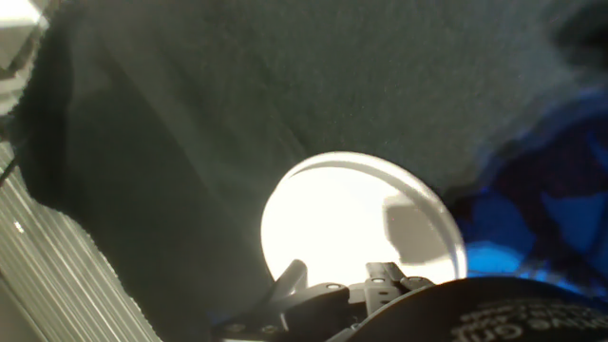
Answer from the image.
- pixel (3, 31) vs pixel (565, 106), which is further away
= pixel (3, 31)
- Let me know the depth of pixel (500, 67). Report lengths in mm. No need to be exact. Digits only.
= 221
- Please report the distance between the lens and pixel (444, 22). Report lengths in mm. No need to be exact. Digits only.
= 226
